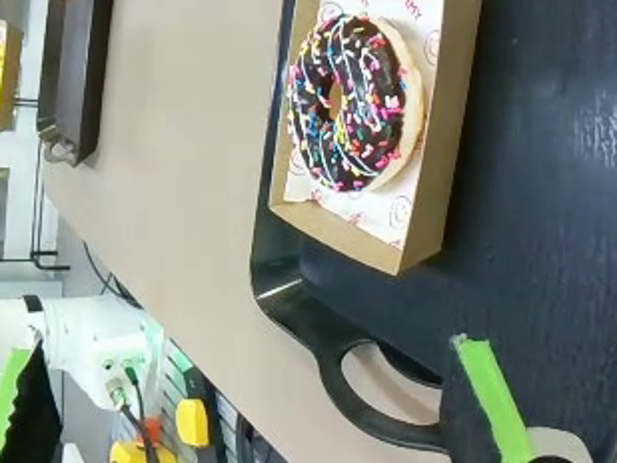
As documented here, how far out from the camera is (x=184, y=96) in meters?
0.635

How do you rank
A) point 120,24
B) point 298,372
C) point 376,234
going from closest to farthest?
point 376,234 → point 298,372 → point 120,24

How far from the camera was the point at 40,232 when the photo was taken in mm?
4484

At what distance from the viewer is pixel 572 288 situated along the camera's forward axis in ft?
0.954

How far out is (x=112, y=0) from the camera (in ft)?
2.754

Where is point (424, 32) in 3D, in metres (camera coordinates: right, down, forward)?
(0.055, -0.091, 0.324)

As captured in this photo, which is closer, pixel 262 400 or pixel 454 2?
pixel 454 2

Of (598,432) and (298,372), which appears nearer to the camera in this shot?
(598,432)

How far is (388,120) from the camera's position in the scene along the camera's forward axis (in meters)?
0.341

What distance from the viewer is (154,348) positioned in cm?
105.8

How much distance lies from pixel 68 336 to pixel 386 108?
0.825 meters

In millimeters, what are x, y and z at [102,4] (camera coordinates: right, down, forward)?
(-251, -277, 834)

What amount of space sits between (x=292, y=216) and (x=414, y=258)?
0.296ft

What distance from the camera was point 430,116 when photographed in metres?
0.323

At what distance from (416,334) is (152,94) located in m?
0.441

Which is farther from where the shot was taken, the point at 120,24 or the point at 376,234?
the point at 120,24

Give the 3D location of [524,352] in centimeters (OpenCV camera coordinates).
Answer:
(9.7, 5.5, 31.3)

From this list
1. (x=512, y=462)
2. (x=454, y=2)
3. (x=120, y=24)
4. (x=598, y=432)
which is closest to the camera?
(x=512, y=462)

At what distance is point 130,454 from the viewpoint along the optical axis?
102.2 centimetres

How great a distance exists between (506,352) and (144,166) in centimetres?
49.1

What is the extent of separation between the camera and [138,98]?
2.460ft

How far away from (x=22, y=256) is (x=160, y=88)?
417.3 cm

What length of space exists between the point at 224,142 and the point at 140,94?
22.2 cm
